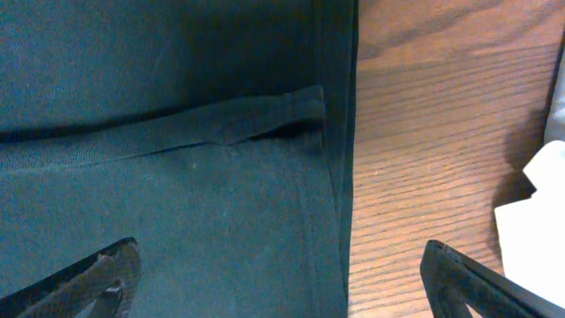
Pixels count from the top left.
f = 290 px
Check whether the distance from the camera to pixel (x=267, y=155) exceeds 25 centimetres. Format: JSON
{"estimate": false}
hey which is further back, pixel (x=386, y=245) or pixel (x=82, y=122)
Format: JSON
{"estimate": "pixel (x=386, y=245)"}
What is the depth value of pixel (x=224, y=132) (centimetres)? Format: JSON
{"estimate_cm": 15}
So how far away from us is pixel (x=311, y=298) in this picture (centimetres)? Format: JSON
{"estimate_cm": 17}
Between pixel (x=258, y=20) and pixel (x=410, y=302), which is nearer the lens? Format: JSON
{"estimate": "pixel (x=258, y=20)"}
